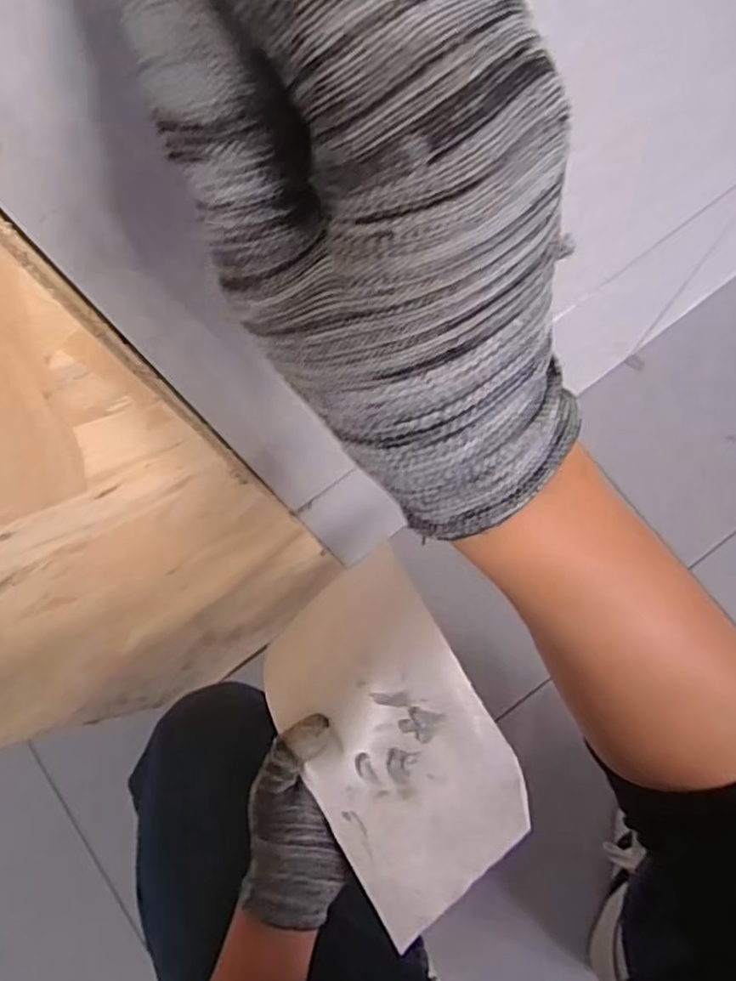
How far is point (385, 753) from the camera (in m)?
0.413
